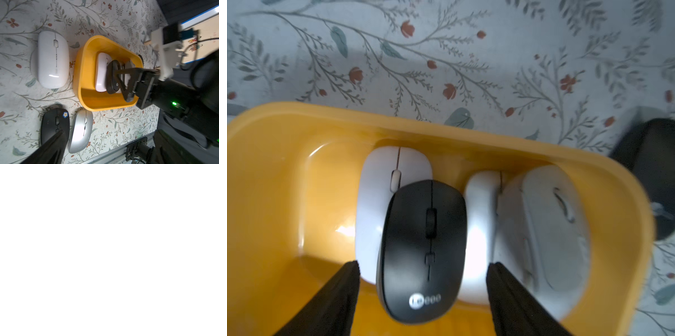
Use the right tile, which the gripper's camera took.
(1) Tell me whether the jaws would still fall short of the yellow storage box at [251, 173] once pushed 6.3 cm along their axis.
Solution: no
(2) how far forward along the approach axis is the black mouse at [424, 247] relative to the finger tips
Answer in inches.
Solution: In the pointing direction, the distance still to close between the jaws and the black mouse at [424, 247] is 0.7 in.
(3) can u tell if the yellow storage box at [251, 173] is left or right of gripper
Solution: Measured against the claw, the yellow storage box at [251, 173] lies left.
